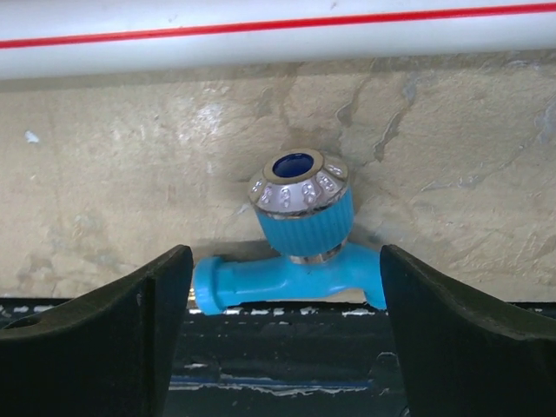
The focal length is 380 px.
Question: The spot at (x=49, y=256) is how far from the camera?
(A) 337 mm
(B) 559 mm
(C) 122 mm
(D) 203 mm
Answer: (D) 203 mm

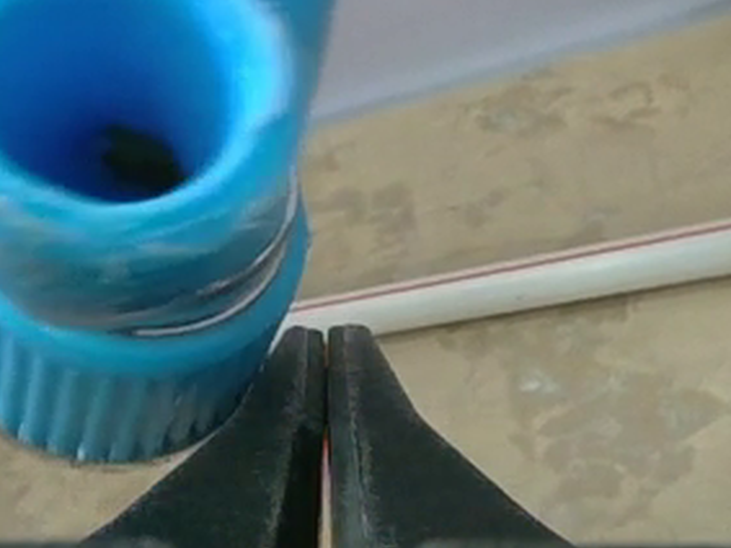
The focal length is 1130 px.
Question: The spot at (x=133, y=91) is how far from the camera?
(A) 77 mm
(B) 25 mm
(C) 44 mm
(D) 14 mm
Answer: (A) 77 mm

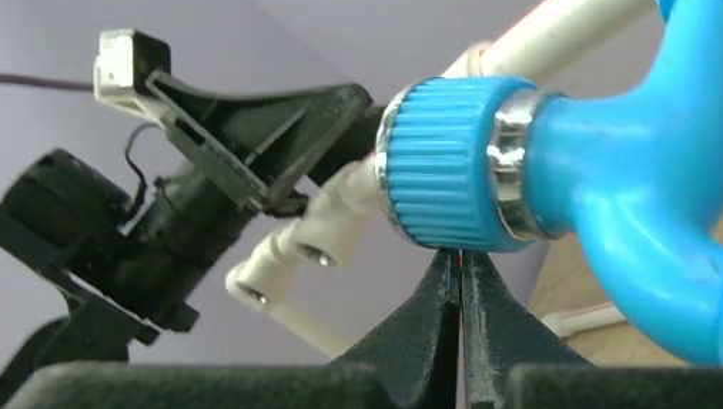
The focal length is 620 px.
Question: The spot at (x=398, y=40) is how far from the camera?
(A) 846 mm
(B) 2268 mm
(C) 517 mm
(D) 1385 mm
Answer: (A) 846 mm

